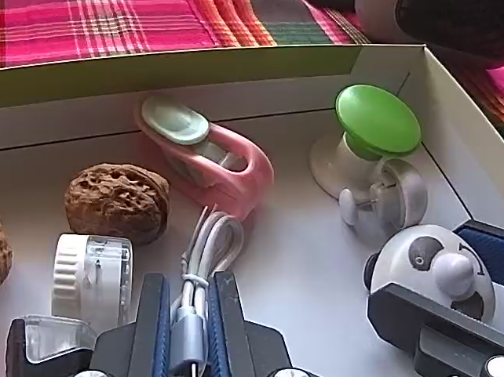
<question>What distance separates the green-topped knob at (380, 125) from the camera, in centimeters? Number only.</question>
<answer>15.6</answer>
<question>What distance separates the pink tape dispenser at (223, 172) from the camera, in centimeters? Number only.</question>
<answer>14.4</answer>
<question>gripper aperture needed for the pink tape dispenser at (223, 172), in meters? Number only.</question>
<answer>0.024</answer>
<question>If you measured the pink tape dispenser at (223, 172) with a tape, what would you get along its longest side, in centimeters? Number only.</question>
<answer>4.6</answer>
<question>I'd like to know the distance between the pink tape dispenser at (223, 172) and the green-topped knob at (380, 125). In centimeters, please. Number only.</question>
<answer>5.9</answer>
